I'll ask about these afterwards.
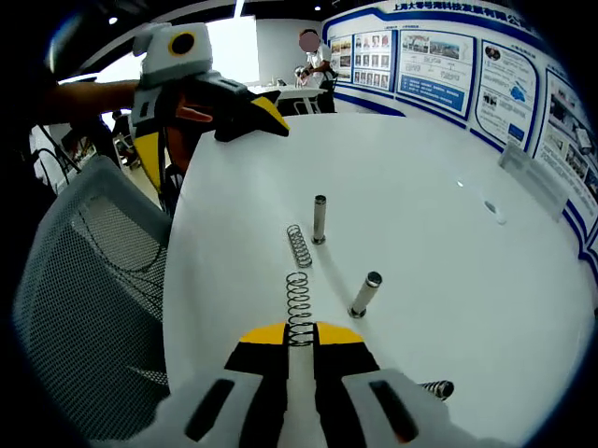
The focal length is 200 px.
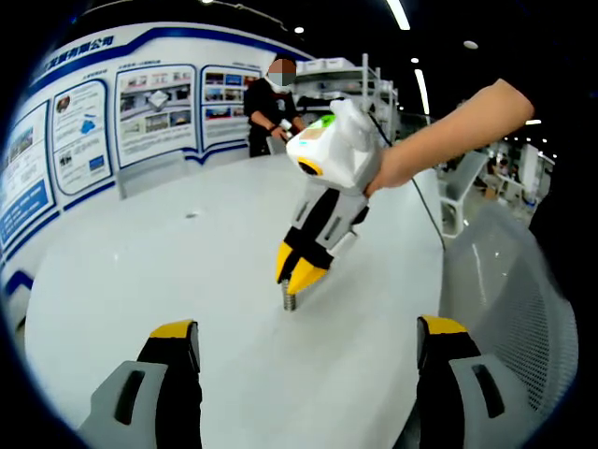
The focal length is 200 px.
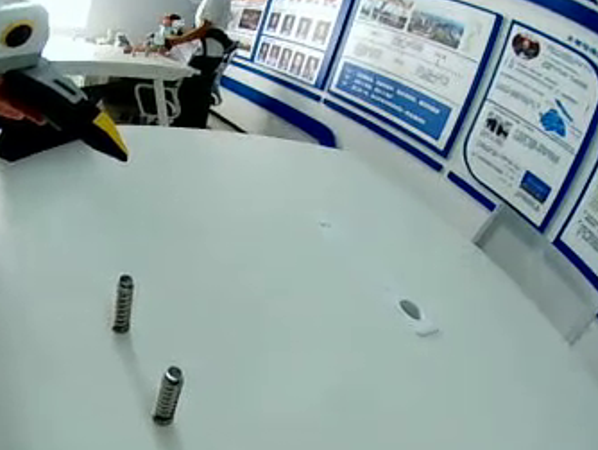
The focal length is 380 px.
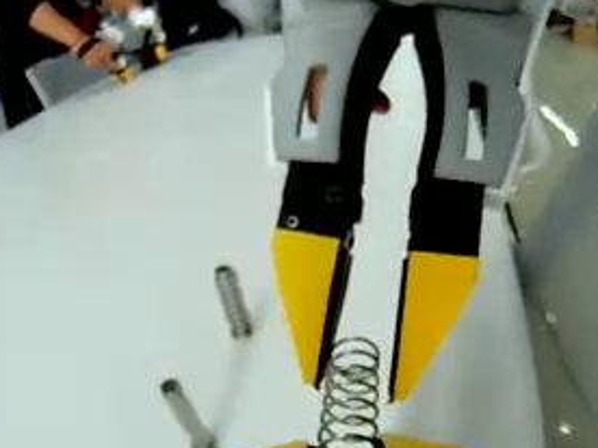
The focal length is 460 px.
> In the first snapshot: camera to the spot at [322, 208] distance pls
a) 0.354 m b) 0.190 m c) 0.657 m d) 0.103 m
b
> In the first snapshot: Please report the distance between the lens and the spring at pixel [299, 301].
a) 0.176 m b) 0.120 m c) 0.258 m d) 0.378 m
a
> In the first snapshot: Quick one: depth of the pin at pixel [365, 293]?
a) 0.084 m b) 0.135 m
b
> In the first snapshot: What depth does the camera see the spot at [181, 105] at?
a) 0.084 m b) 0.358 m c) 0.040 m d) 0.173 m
d
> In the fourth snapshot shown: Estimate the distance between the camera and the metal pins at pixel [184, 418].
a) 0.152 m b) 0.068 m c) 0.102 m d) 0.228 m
d
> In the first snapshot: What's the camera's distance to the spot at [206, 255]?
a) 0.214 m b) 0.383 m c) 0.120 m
a
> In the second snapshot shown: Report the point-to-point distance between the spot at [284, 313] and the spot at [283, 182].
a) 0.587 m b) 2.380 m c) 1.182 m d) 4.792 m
a
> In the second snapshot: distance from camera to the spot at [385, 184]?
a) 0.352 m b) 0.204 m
b
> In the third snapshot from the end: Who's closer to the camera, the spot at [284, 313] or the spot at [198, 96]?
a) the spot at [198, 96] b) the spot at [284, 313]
b
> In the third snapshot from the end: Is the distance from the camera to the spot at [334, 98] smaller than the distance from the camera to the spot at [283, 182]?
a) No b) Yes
a
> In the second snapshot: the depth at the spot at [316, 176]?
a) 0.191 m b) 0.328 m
a
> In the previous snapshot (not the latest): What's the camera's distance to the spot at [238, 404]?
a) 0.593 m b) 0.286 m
b
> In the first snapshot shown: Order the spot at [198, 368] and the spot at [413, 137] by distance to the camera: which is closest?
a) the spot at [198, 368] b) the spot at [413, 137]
a
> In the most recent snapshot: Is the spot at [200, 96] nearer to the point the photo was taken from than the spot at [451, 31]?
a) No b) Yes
a
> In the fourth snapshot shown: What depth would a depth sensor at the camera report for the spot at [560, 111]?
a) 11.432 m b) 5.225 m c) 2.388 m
c
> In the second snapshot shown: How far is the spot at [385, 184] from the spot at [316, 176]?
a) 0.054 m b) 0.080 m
b
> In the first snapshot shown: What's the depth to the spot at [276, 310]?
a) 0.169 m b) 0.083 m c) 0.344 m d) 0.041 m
a
